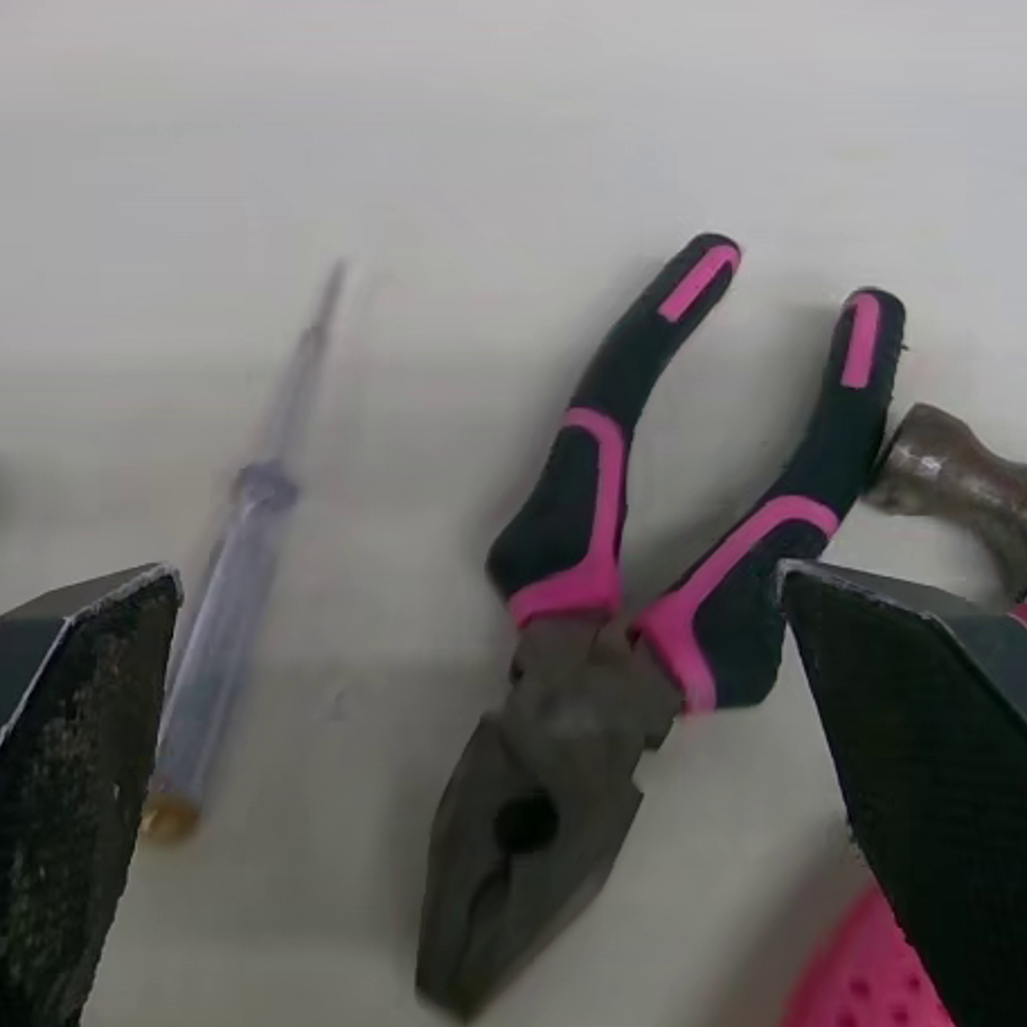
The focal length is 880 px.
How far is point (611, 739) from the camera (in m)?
0.130
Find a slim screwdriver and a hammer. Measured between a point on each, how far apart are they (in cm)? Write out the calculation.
Slim screwdriver: pixel (237, 588), depth ≈ 16.6 cm
Hammer: pixel (1001, 516), depth ≈ 15.4 cm
Difference in the image plane ≈ 13.8 cm
Depth difference = 16.6 - 15.4 = 1.2 cm
Total distance = √(difference in the image plane² + depth difference²) = √(13.8² + 1.2²) = 13.9 cm
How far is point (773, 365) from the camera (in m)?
0.187
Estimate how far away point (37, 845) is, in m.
0.064
